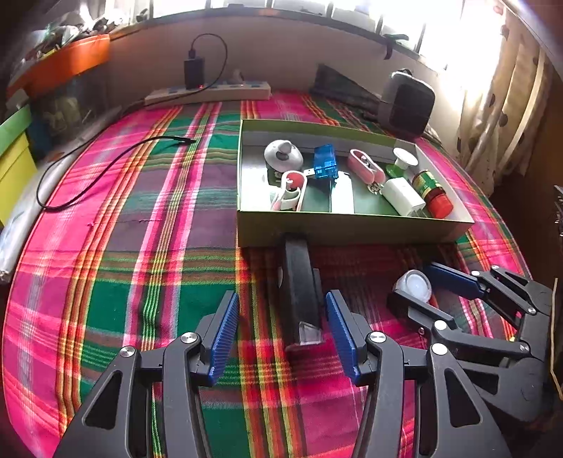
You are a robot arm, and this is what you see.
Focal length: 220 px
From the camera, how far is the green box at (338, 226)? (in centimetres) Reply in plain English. Along the camera's viewing axis, the green box at (338, 226) is 14.2 cm out.
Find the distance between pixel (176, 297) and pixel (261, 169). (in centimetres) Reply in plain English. A straight line from pixel (176, 297) to pixel (261, 169) would be 14.3 cm long.
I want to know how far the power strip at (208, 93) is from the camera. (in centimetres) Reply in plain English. From where the picture was taken, the power strip at (208, 93) is about 33.0 cm away.
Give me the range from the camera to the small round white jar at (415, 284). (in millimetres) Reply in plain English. Looking through the camera, the small round white jar at (415, 284) is about 131 mm away.
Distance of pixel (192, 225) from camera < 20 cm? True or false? true
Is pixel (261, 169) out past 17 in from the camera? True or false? false
